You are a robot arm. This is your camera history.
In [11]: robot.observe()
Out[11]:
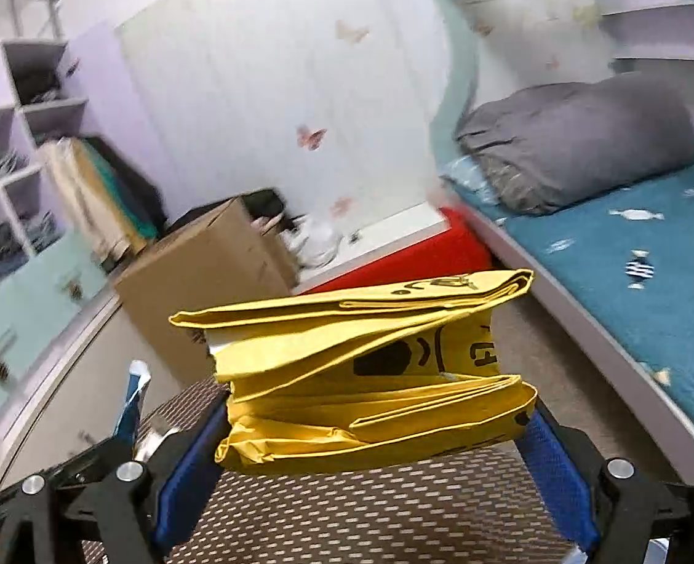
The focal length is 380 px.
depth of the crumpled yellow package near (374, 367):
0.10 m.
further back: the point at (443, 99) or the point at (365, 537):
The point at (443, 99).
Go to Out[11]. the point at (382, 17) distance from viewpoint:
1.36 m.
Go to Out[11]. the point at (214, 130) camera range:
1.55 m.
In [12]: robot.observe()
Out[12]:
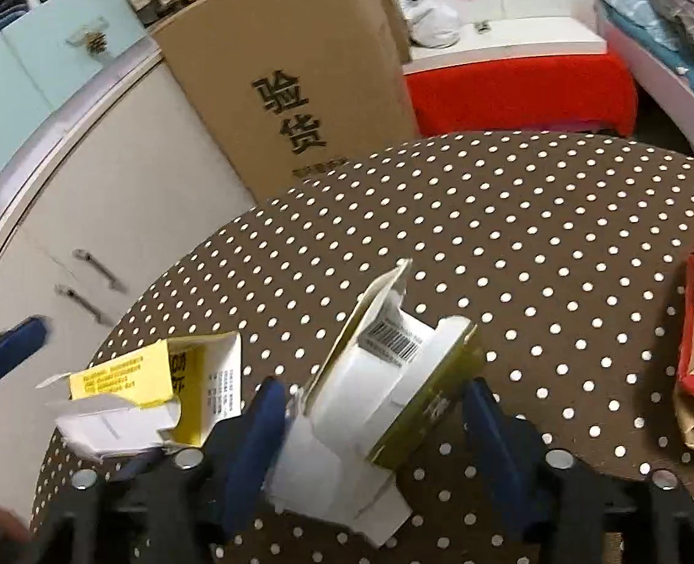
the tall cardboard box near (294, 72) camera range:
0.71 m.
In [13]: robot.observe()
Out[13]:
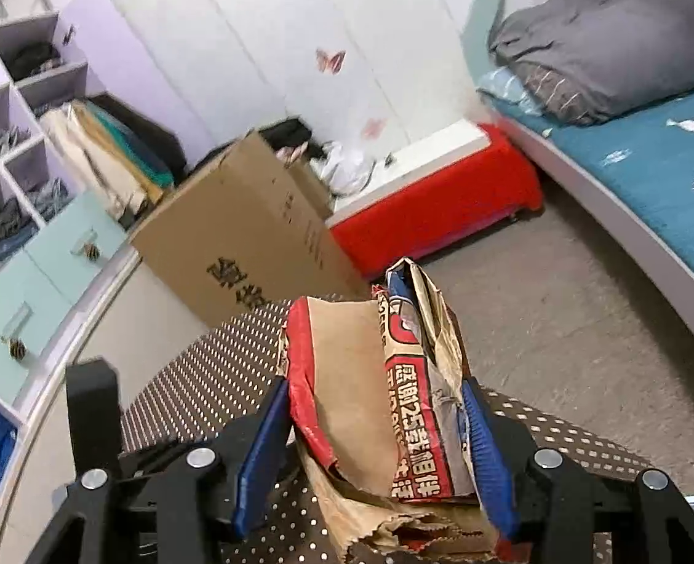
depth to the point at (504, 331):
1.08 m.
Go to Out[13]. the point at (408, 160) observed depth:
1.42 m.
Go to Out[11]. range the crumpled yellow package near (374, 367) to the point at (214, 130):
1.73 m.
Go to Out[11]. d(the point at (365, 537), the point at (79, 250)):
1.32 m.
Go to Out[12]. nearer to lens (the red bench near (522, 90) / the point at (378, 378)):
The point at (378, 378).
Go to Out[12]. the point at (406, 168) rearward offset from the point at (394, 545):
0.10 m.
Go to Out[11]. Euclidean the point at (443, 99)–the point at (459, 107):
0.08 m.
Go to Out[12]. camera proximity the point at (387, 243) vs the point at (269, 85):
The point at (387, 243).
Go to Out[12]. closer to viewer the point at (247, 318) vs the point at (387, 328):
The point at (387, 328).
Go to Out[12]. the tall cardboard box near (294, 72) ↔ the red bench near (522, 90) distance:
0.71 m.
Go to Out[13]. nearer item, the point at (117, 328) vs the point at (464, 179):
The point at (117, 328).
